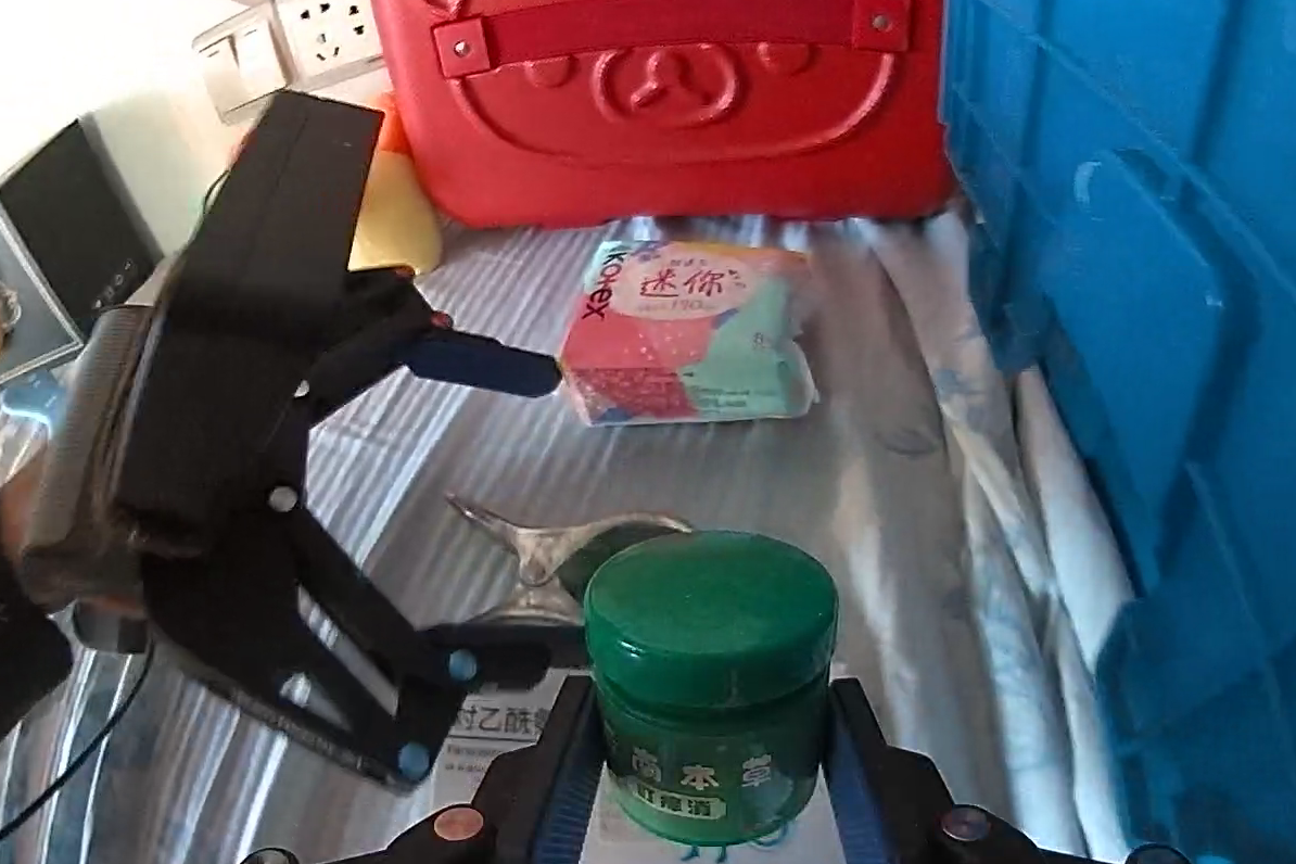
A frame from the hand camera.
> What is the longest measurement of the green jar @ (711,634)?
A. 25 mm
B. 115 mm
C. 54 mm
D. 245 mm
C.
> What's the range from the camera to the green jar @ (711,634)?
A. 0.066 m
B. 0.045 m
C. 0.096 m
C.
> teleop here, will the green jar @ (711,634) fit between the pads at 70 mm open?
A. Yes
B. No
A.
